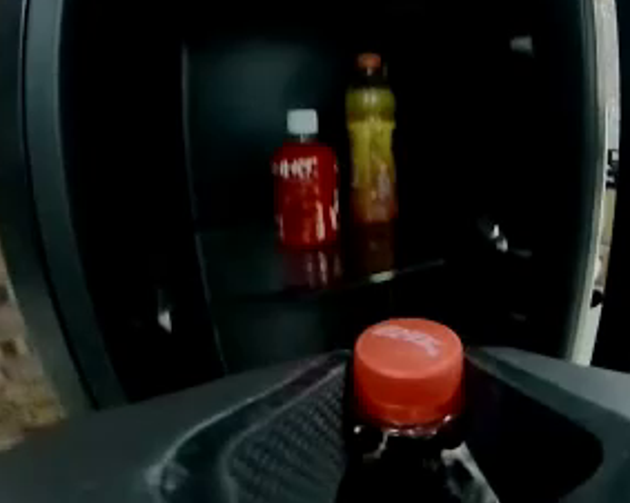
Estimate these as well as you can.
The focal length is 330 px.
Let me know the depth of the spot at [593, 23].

159 mm.

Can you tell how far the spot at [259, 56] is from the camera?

391 mm.

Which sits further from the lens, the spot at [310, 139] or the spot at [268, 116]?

The spot at [268, 116].

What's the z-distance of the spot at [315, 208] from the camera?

333 mm.

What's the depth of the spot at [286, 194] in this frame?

330 mm.

